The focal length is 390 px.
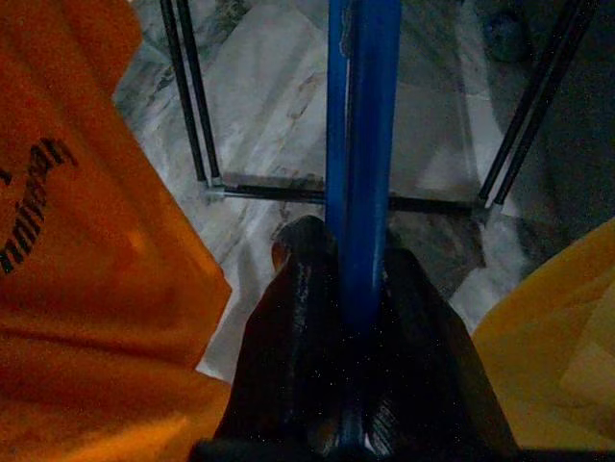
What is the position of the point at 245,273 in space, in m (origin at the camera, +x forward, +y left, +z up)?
(0.767, 0.124, -0.092)

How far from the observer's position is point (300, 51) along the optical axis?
0.94 m

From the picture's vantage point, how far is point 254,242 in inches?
31.01

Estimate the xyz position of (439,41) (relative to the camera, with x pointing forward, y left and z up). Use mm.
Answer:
(921, -312, 440)

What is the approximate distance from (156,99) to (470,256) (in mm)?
776

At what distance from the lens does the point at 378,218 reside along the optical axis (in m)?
0.06

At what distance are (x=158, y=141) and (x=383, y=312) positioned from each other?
903 mm

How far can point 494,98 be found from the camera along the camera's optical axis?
86.1 cm

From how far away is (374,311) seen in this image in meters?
0.06

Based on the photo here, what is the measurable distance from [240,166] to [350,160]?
81.1cm

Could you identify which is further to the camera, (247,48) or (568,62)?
(247,48)

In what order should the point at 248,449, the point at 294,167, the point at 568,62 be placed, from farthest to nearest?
the point at 294,167
the point at 568,62
the point at 248,449

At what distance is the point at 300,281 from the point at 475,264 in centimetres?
74.9

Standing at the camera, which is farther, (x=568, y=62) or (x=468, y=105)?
(x=468, y=105)

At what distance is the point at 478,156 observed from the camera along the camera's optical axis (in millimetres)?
808

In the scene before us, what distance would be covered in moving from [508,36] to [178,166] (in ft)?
2.61

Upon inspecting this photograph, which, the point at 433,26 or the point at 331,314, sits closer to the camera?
the point at 331,314

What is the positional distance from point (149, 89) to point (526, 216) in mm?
877

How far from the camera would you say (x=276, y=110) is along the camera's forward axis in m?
0.89

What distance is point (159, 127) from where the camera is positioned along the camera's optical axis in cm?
88.3

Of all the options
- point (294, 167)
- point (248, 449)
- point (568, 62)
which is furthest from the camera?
point (294, 167)

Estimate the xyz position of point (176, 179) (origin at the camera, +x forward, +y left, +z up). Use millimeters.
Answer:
(839, 286, 103)

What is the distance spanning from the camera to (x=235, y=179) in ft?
2.75
